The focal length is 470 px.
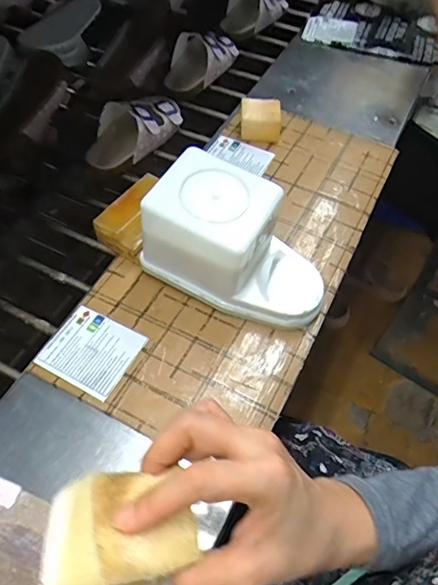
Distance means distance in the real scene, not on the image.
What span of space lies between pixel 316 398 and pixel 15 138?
94.8 cm

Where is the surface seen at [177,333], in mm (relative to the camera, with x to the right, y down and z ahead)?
(-42, 42, 478)

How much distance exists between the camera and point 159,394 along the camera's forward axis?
1.440 feet

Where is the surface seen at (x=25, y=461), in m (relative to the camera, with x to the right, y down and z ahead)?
(-0.169, 0.148, 0.409)

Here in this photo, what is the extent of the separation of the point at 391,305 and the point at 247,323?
1.044 m

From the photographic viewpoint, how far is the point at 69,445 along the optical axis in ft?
1.370

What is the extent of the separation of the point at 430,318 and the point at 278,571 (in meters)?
1.346

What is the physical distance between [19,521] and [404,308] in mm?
1358

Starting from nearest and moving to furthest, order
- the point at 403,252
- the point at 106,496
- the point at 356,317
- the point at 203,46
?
the point at 106,496 < the point at 203,46 < the point at 356,317 < the point at 403,252

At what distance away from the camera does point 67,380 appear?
1.463 ft

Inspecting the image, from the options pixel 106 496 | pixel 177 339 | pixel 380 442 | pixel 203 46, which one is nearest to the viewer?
pixel 106 496

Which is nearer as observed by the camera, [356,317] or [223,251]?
[223,251]

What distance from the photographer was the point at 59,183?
769mm

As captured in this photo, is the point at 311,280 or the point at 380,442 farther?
the point at 380,442

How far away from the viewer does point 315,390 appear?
1.271 m

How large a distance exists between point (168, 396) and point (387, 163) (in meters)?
0.438

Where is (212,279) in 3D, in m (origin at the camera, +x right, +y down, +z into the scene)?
(-0.007, -0.012, 0.459)

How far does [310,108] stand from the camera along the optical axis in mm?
704

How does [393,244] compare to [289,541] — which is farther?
[393,244]

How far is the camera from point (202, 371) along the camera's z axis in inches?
17.85

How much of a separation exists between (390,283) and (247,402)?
3.714ft

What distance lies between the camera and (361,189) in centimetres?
60.8

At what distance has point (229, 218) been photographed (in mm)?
420
